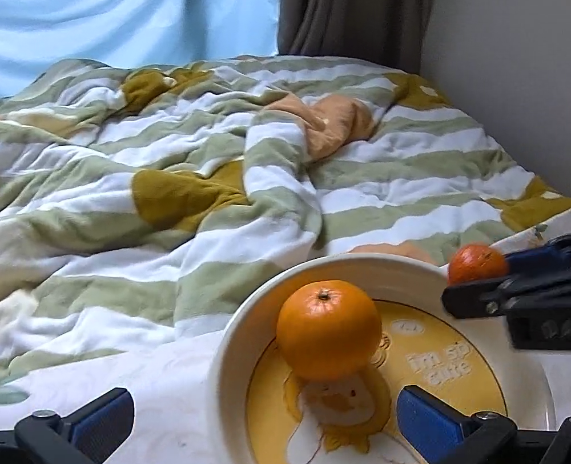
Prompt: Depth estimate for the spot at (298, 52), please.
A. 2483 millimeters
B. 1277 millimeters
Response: B

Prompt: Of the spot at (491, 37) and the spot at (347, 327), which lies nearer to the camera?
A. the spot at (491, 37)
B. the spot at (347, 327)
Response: B

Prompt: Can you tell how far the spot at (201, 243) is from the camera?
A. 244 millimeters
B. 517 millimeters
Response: B

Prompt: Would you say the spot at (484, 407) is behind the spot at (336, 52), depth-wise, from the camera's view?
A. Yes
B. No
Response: B

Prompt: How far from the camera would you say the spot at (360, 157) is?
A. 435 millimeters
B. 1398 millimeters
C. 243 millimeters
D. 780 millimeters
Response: D

